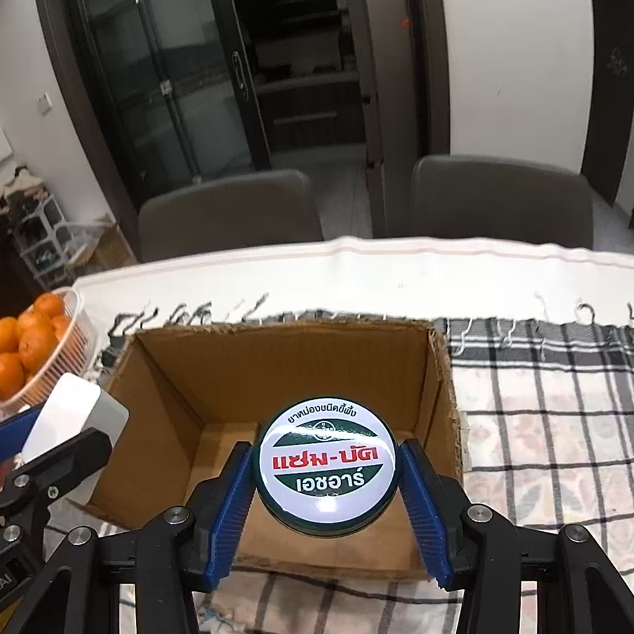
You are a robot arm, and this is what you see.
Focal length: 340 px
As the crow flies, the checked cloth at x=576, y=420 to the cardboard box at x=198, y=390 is 38.4 centimetres.
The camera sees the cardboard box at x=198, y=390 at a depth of 29.5 centimetres.
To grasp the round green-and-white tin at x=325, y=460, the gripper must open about 4.6 centimetres.
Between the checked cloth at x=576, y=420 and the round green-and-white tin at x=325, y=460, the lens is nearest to the round green-and-white tin.
